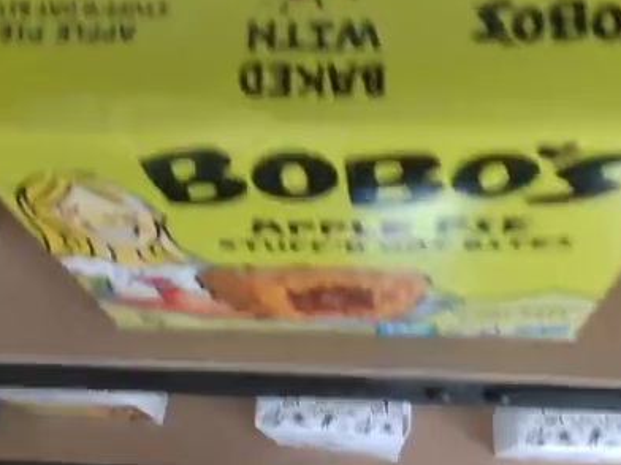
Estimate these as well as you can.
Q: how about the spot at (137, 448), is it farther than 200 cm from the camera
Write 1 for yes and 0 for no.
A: 0
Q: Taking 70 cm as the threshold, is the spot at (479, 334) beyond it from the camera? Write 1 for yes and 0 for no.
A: 0
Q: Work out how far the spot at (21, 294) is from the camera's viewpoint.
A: Roughly 34.0 cm from the viewpoint.
